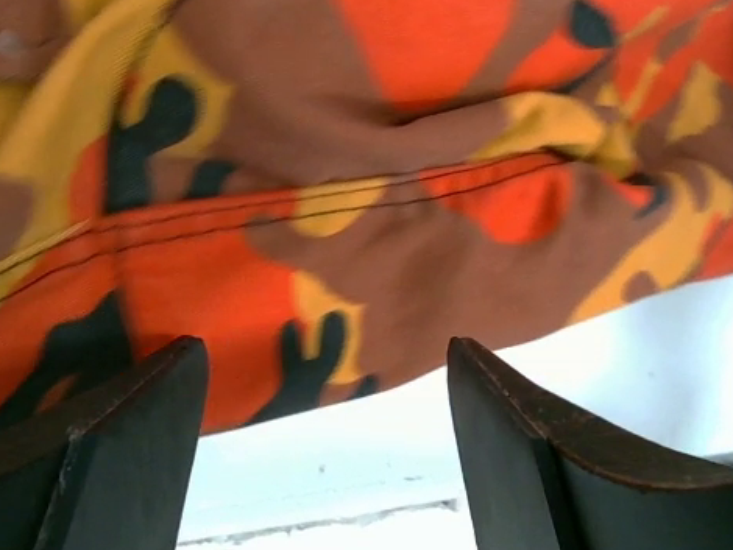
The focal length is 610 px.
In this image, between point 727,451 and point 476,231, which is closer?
point 476,231

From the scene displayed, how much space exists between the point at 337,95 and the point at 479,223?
0.236 feet

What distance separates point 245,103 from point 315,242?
1.86 inches

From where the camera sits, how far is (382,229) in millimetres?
198

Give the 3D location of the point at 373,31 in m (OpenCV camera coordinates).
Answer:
(0.002, -0.067, 0.170)

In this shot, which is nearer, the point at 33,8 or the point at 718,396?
the point at 33,8

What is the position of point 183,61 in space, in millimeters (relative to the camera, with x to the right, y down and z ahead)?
(-46, -54, 152)

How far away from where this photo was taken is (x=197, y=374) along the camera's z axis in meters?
0.143

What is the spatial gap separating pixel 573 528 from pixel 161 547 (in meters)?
0.080

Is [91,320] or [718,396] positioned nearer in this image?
[91,320]

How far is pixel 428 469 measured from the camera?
303 mm

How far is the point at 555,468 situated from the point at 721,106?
26.7 centimetres

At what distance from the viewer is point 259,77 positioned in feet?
0.523

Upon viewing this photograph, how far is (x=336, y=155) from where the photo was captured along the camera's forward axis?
17.9 centimetres

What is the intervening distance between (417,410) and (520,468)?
0.199m

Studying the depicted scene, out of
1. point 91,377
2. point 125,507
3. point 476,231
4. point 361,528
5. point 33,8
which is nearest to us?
point 125,507

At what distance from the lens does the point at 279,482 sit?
0.255 metres

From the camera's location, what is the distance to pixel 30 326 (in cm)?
15.3

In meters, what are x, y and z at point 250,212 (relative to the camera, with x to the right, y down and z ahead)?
(-0.034, -0.018, 0.177)

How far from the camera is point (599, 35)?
0.708 ft

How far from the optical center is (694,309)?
0.392 m

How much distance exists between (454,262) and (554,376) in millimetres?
154

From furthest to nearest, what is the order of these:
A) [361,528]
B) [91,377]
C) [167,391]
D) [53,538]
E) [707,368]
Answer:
[707,368], [361,528], [91,377], [167,391], [53,538]
